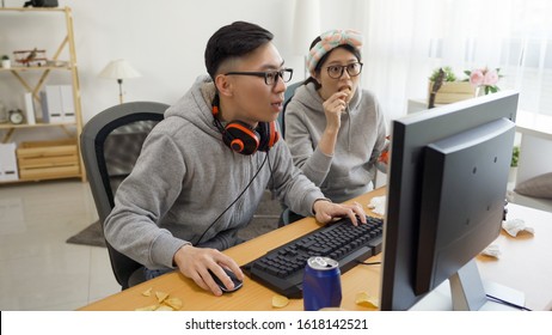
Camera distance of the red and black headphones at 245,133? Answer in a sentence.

In this image, the depth of the red and black headphones at 245,133 is roughly 70.3 in.

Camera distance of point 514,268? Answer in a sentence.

In this image, the depth of point 514,268 is roughly 66.2 in.

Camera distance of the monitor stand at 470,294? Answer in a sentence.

In this image, the depth of the monitor stand at 470,294 is roughly 58.9 in.

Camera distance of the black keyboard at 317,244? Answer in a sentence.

In this image, the depth of the black keyboard at 317,244 is roughly 67.0 in.

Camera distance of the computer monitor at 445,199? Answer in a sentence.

In this image, the depth of the computer monitor at 445,199 is roughly 51.3 in.

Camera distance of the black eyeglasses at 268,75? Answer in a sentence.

In this image, the depth of the black eyeglasses at 268,75 is roughly 71.0 in.

